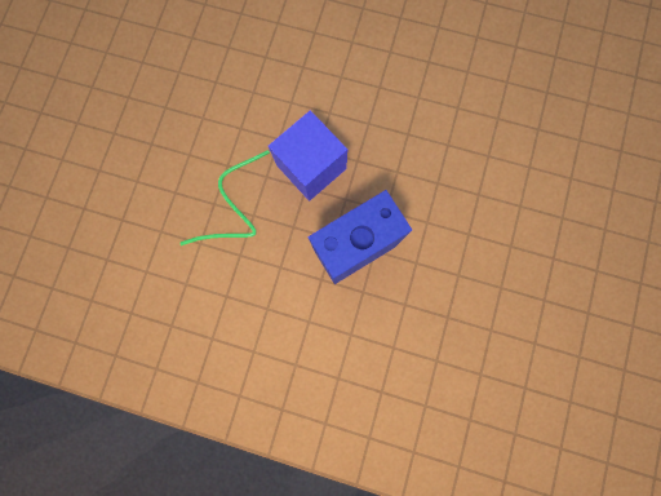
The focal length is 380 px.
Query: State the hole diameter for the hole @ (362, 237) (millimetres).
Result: 16
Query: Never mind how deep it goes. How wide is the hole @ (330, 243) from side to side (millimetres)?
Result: 9
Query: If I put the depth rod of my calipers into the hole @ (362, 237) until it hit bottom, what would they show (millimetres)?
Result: 11
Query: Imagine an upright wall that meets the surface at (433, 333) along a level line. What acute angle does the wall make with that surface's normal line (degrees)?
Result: 0
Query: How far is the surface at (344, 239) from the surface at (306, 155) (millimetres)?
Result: 85
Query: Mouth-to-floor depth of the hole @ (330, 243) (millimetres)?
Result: 4
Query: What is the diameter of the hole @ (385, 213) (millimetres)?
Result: 7
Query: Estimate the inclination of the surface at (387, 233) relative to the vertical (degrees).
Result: 89
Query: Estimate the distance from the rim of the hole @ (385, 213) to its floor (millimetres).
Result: 7
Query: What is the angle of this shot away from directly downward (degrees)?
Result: 8
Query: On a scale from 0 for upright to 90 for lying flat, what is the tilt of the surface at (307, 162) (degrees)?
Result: 90
